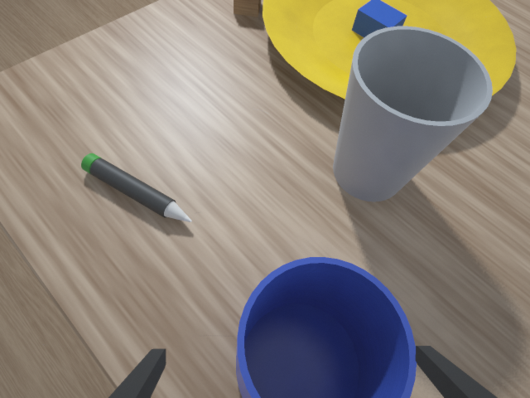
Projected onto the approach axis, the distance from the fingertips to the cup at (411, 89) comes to 145 millimetres.
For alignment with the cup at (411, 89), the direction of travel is right.
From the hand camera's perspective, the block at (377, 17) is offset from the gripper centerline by 210 millimetres up.
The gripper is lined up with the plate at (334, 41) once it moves 63 millimetres to the right and 193 millimetres up.
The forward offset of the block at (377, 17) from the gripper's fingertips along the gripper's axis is 246 millimetres.
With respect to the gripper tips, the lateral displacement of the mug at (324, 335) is 29 millimetres to the right.
